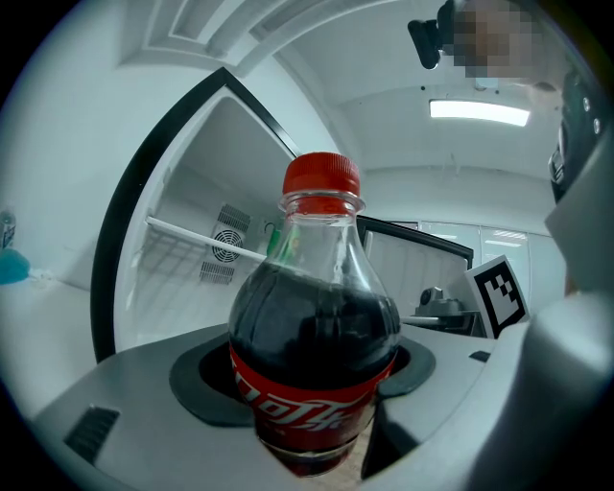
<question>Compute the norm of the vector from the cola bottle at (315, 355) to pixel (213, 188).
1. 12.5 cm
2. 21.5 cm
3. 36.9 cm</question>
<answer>3</answer>
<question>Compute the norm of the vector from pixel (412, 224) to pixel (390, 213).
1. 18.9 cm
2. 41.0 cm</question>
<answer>2</answer>
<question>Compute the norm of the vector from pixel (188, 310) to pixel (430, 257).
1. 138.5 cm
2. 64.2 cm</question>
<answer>2</answer>
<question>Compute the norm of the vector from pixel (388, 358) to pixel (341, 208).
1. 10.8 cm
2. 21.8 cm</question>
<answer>1</answer>
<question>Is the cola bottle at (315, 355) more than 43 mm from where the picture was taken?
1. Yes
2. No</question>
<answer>1</answer>
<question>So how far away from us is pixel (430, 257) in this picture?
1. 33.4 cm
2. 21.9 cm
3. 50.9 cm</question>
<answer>1</answer>
